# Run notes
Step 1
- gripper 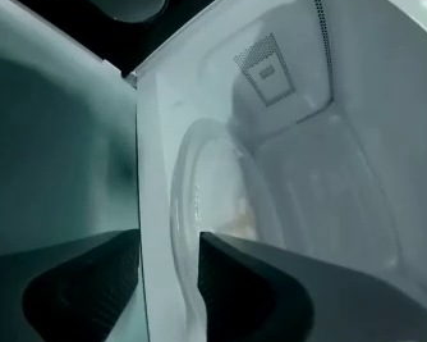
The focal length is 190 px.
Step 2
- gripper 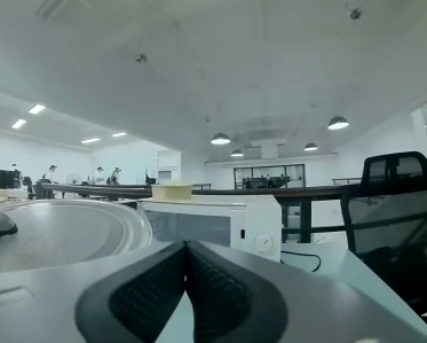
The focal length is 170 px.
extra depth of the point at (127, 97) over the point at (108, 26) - 128.2 centimeters
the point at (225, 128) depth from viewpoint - 560.9 centimeters
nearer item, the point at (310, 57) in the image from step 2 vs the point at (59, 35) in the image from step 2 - the point at (59, 35) in the image from step 2
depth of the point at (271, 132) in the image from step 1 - 36.1 centimeters
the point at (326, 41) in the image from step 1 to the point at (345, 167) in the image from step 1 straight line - 19.6 centimeters
